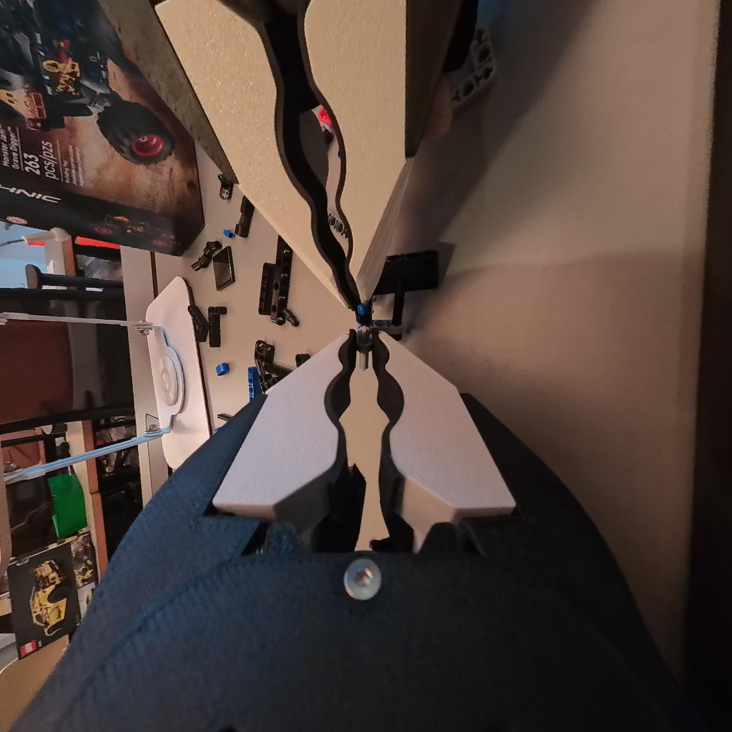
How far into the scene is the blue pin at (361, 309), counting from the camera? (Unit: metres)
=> 0.138 metres
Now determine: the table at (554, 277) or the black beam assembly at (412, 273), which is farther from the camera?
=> the black beam assembly
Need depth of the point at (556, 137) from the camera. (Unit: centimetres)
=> 11.2 centimetres
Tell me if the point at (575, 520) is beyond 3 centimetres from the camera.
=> yep
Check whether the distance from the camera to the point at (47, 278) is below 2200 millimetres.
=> yep
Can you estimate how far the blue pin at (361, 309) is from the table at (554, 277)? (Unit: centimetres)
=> 7.7 centimetres
